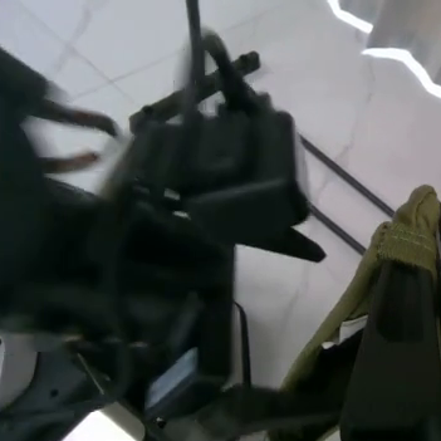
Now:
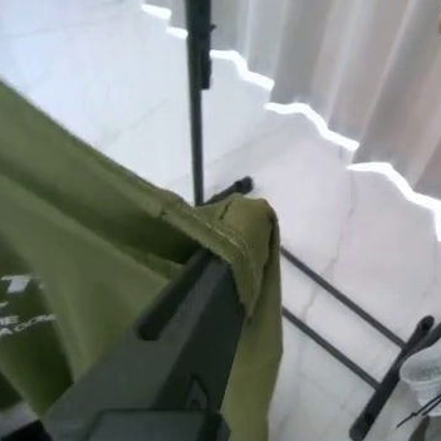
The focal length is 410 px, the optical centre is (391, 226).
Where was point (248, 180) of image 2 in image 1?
[254, 55]
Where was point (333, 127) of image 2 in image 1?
[346, 6]
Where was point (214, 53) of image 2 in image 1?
out of view
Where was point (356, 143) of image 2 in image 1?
[369, 25]
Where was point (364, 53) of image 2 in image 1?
out of view
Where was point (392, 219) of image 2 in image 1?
[411, 110]
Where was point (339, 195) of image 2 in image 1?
[354, 81]
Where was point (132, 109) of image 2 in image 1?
out of view
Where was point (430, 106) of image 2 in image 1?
out of view
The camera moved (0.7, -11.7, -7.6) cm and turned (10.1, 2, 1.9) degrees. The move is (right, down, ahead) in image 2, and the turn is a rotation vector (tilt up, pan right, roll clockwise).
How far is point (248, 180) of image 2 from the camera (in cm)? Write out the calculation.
Match in image 1: (254, 55)
Lens distortion: small
With the camera's turn undone = (254, 55) rotated by (-10.1, -2, -1.9) degrees = (242, 138)
Parallax in y = 138 - 180 = -42 px
Pixels from centre = 138 - 226 = -88 px
Depth = (focal length × move down - pixels from centre × move ahead) / parallax = (410 × (-11.7) - (-88) × (-7.6)) / (-42) = (-4797 - 668.8) / (-42) = -5465.8 / (-42) = 130.1 cm
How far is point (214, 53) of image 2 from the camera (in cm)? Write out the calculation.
Match in image 1: out of view, so can't triangulate
Estimated depth ≈ 166.6 cm
